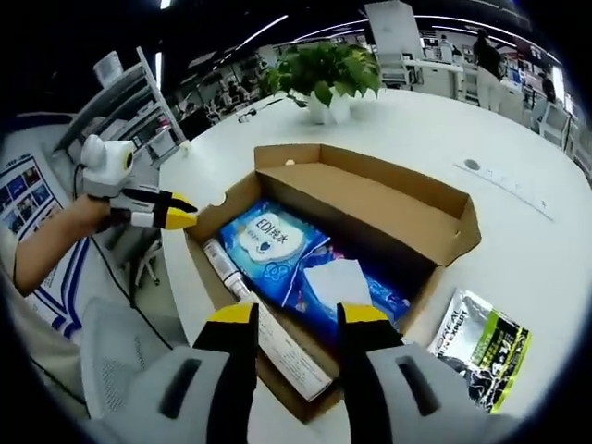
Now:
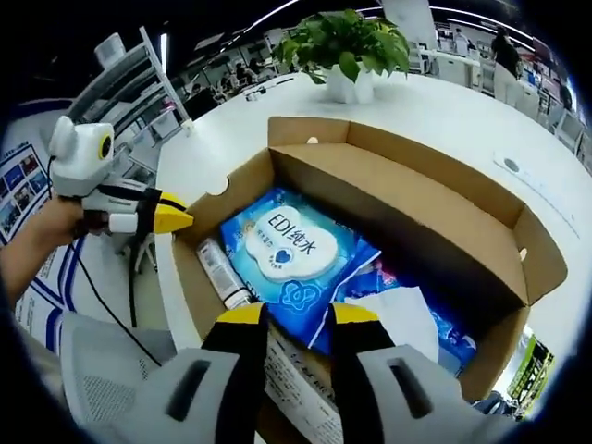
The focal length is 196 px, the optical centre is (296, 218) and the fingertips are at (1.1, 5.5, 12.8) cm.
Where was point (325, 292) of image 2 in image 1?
[294, 268]
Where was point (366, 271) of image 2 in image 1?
[323, 252]
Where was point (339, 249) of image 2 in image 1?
[304, 238]
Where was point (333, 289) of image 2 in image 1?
[297, 263]
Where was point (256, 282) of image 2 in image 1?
[246, 265]
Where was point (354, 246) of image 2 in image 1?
[313, 235]
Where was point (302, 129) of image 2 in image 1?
[281, 154]
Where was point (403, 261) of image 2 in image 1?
[352, 245]
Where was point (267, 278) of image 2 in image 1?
[254, 262]
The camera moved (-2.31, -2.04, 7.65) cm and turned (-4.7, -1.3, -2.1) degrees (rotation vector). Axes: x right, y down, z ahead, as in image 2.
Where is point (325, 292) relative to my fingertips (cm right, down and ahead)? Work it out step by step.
Same point in image 1: (294, 268)
Lens distortion: too large to triangulate
Estimated depth ≈ 14.7 cm
Right of the camera ≈ 2.3 cm
Down from the camera ≈ 6.0 cm
From the fingertips = (right, down, depth) − fingertips = (2.3, 6.0, 14.7) − (1.1, 5.5, 12.8) = (1.2, 0.5, 1.9) cm
If I closed now, would that point be between the fingertips? no
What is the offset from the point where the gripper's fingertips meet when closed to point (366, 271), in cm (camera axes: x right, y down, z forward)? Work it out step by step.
Same point in image 1: (323, 252)
Lens distortion: too large to triangulate
Estimated depth ≈ 14.4 cm
Right of the camera ≈ 5.5 cm
Down from the camera ≈ 4.2 cm
From the fingertips = (right, down, depth) − fingertips = (5.5, 4.2, 14.4) − (1.1, 5.5, 12.8) = (4.4, -1.3, 1.6) cm
If I closed now, would that point be between the fingertips? no
